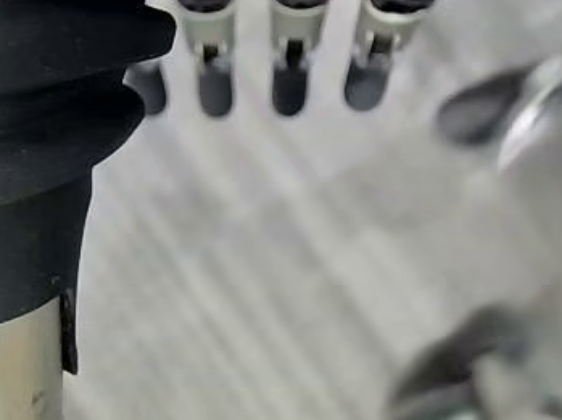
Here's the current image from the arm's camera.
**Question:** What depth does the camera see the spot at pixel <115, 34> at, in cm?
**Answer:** That's 5.9 cm.

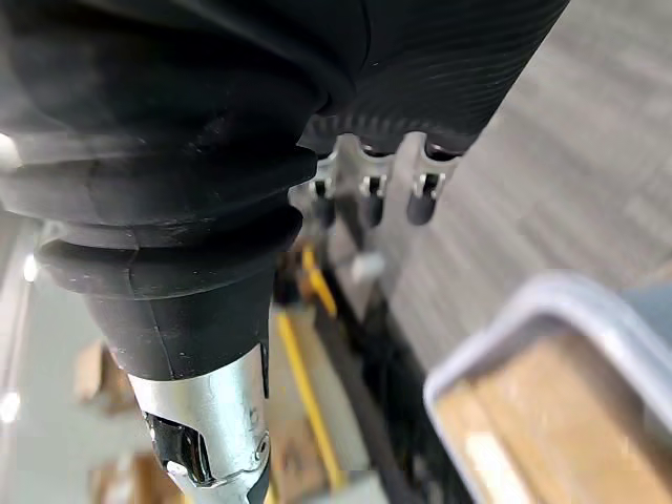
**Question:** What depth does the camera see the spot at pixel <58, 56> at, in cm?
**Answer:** That's 3.8 cm.

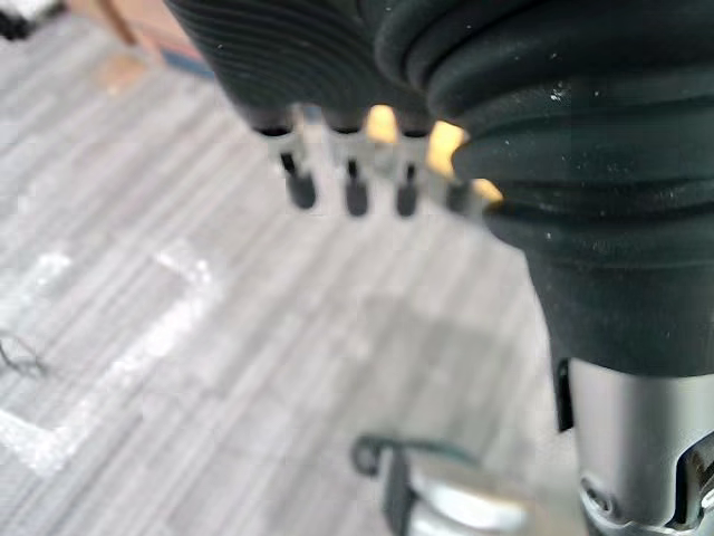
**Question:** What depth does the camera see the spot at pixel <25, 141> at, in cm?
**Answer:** That's 79.5 cm.

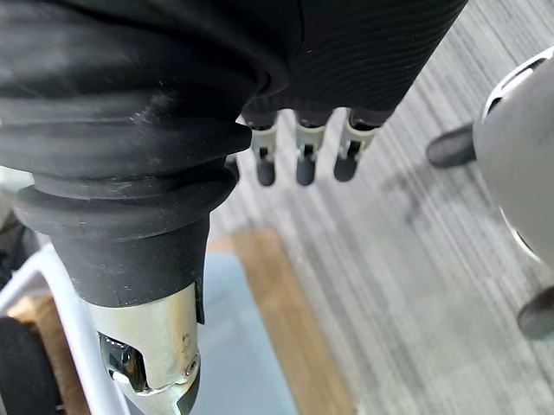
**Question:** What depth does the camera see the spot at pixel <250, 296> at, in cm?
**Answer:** That's 64.4 cm.

